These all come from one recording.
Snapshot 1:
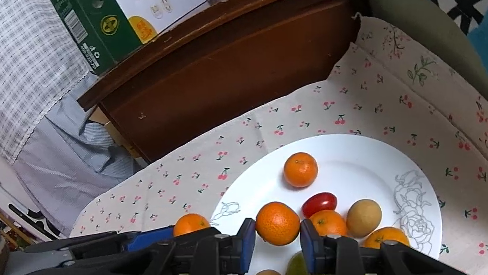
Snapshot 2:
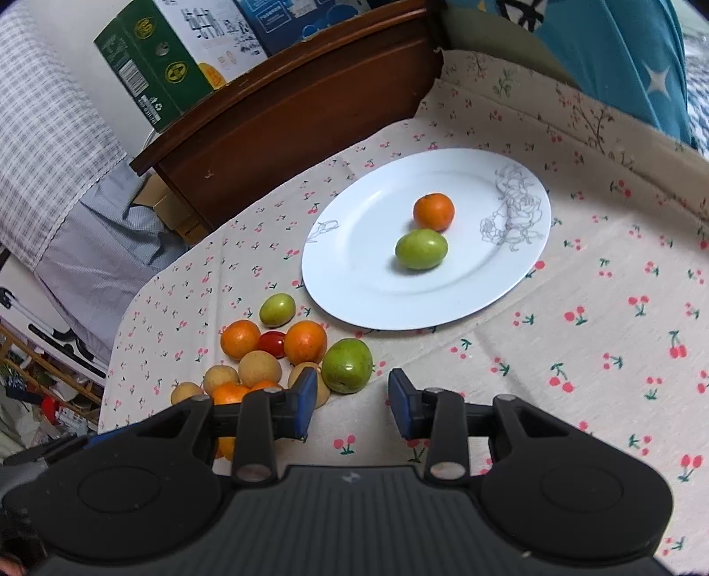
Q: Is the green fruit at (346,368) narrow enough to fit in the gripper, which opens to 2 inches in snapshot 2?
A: yes
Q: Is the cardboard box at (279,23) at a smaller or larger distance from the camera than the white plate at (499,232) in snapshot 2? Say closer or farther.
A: farther
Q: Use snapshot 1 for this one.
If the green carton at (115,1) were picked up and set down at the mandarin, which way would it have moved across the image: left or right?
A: right
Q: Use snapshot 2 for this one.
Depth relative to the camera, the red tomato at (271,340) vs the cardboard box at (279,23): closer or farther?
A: closer
